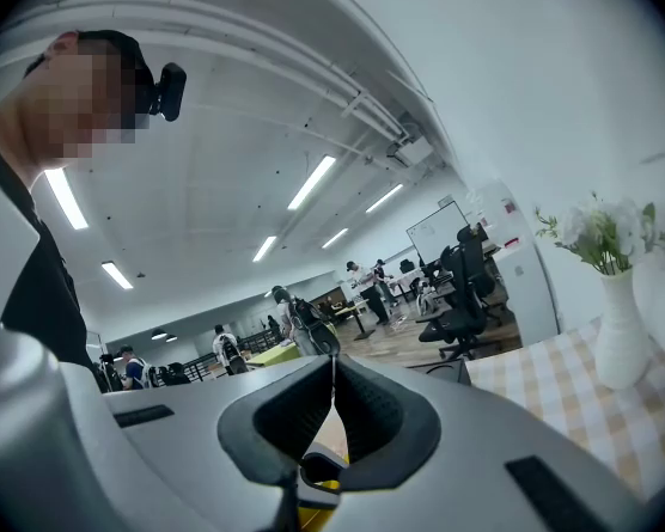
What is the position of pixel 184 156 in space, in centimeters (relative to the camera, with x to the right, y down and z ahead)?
(-215.0, -160.0, 195.4)

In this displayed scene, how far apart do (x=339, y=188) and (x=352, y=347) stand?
3715mm

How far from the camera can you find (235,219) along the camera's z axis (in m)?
3.91

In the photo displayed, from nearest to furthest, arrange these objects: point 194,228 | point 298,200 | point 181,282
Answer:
point 298,200
point 194,228
point 181,282

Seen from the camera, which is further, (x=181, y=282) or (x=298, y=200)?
(x=181, y=282)

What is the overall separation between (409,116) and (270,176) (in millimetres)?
2851

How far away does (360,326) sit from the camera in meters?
3.92

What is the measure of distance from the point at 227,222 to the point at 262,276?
2032 mm

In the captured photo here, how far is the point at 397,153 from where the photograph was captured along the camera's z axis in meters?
2.91

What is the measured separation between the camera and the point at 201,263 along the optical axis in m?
4.48

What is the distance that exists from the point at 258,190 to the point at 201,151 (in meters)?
1.44

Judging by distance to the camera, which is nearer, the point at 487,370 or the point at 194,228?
the point at 487,370

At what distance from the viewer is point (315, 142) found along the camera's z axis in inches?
110.90

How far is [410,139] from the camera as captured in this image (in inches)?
104.48

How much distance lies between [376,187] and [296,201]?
9.668 ft

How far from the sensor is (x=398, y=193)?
528.5cm

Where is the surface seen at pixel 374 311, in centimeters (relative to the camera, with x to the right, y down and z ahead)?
(100.1, 107.5, 413.8)

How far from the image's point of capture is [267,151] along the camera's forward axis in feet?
8.62

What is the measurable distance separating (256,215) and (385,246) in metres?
3.97

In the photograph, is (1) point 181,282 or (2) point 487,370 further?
(1) point 181,282

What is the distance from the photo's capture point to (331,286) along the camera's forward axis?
218.54 inches

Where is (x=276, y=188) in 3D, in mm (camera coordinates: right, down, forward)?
(-1188, -1661, 3600)

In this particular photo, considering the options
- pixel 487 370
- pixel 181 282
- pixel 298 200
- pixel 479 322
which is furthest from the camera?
pixel 181 282
